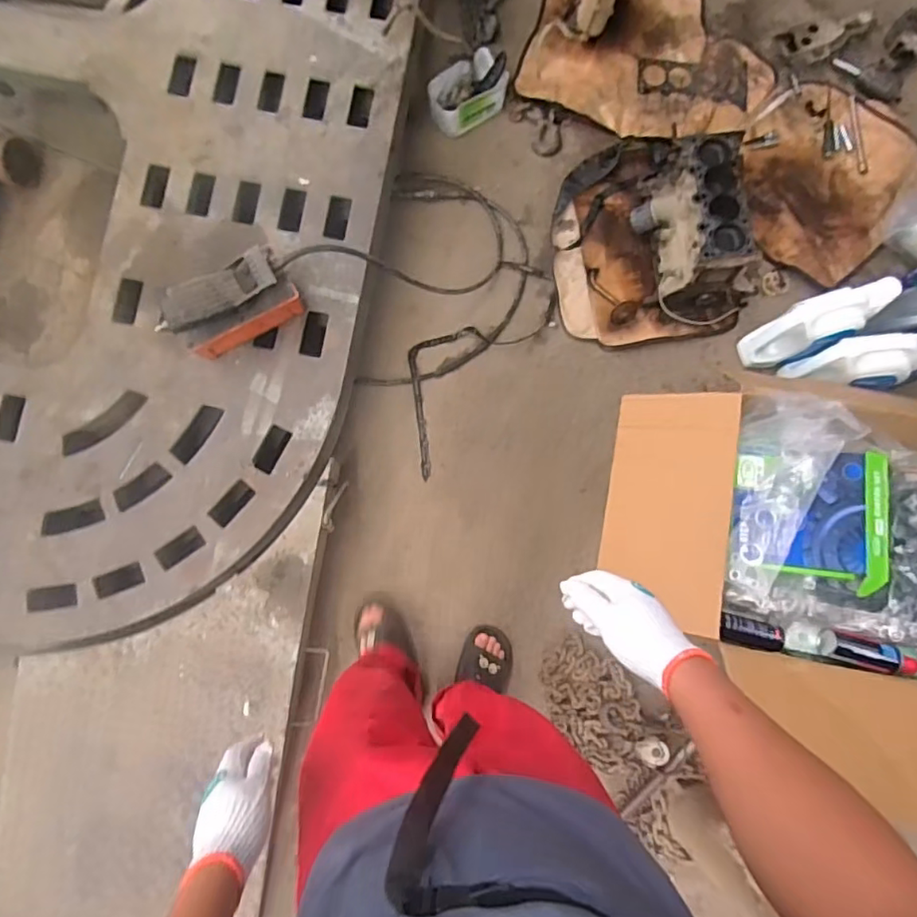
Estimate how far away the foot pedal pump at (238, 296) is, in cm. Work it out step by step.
Edges: (156, 331), (278, 271)
Physical size ≈ 28.5 cm
Size in pixels = √((278 − 156)² + (331 − 271)²) = 136 px
Focal length ≈ 570 px
Depth = focal length × physical size / size in pixels = 570 × 28.5 / 136 = 119.4 cm
